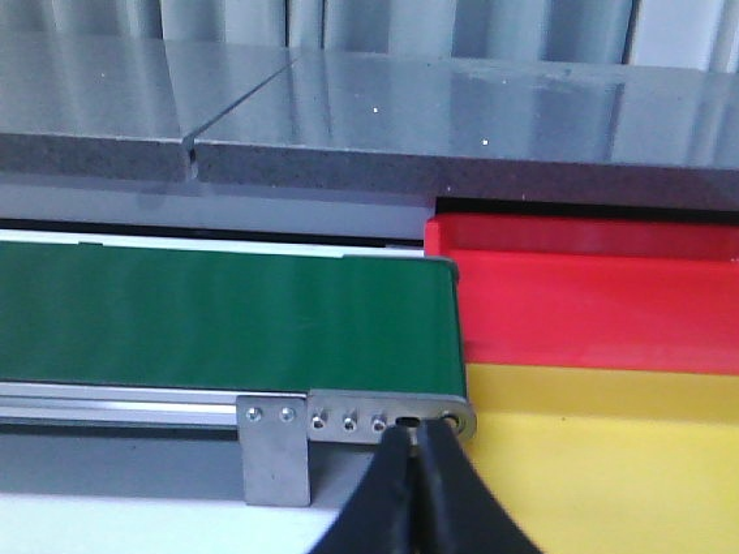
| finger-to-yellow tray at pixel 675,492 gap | 28.0cm |
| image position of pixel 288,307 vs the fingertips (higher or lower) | higher |
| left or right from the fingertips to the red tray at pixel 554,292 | right |
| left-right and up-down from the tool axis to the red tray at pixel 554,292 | 11.5cm right and 11.7cm down |
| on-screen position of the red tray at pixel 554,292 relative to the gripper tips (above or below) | above |
